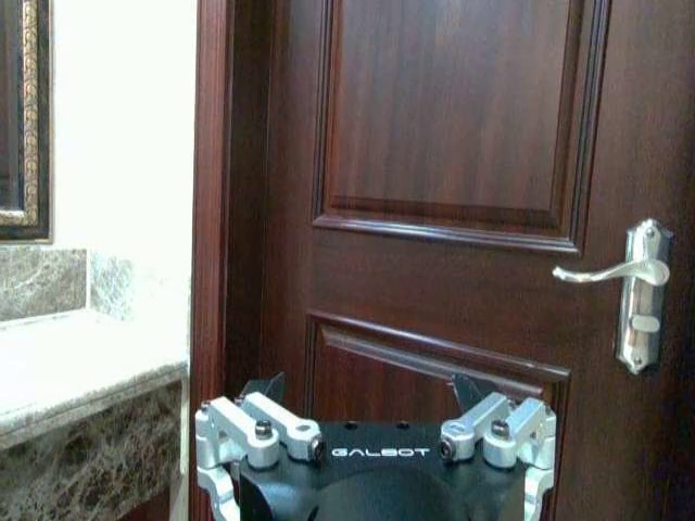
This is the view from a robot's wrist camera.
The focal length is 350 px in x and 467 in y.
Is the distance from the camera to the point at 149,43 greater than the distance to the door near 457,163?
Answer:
Yep.
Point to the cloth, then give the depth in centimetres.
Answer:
I can't see the cloth here.
